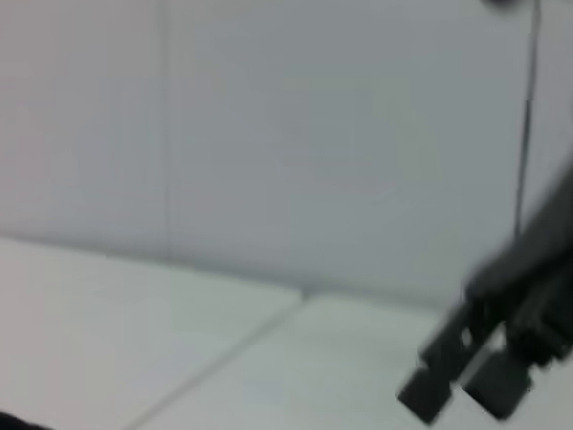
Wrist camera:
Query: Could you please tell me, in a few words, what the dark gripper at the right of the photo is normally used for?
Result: Grasping and holding objects
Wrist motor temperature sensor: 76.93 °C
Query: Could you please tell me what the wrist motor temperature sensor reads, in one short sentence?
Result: The wrist motor temperature sensor reads 76.93 °C.
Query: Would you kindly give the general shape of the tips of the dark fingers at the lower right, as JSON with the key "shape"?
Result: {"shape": "rectangular"}
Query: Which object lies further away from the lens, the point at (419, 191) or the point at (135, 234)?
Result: The point at (135, 234).
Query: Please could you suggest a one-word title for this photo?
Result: Emptiness
